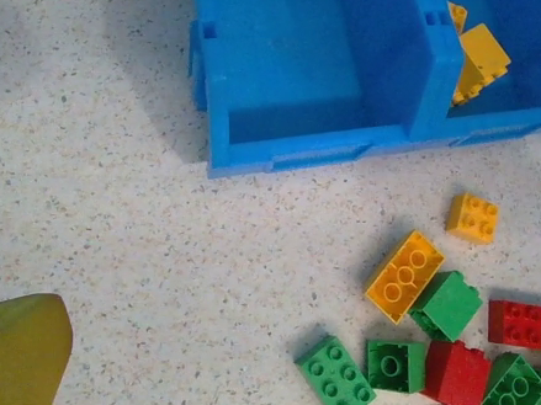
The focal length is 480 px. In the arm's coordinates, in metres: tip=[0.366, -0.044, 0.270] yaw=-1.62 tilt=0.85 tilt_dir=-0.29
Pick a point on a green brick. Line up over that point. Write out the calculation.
Green brick: at (329, 368)
Going straight down, the gripper lands at: (208, 317)
Offset right in the image: about 0.082 m
Offset up in the image: about -0.032 m
Image right, in the arm's axes = (cos(yaw), sin(yaw)) = (cos(-1.62), sin(-1.62)) = (-0.049, -0.999)
Image up, in the arm's axes = (-sin(yaw), cos(yaw)) = (0.999, -0.049)
Move = offset right * image right + offset up * image up = 0.082 * (-0.049, -0.999) + (-0.032) * (0.999, -0.049) = (-0.036, -0.080) m
Target = tip + move = (0.366, -0.044) + (-0.036, -0.080) = (0.330, -0.124) m
Length of the move = sqrt((-0.036)^2 + (-0.080)^2) = 0.088 m
Lined up before moving (within 0.02 m)? 0.088 >= 0.02, so no
